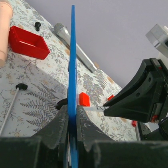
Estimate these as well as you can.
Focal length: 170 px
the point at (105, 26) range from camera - 73 cm
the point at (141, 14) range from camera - 69 cm
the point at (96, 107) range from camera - 33 cm
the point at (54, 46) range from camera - 60 cm
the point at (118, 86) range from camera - 80 cm
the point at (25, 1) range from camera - 70 cm
